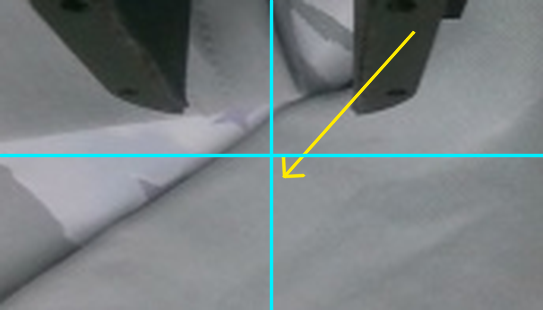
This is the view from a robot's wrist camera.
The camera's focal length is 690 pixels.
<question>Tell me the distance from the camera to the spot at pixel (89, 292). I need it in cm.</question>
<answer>~15.9 centimeters.</answer>
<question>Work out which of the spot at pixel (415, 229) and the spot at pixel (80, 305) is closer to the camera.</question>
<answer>The spot at pixel (415, 229).</answer>
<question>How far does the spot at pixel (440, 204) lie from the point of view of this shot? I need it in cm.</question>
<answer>~13.1 centimeters.</answer>
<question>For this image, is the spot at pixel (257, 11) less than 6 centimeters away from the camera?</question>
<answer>No.</answer>
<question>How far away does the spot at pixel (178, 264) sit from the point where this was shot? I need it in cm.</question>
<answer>~15.1 centimeters.</answer>
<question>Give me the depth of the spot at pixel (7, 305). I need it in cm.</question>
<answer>~16.3 centimeters.</answer>
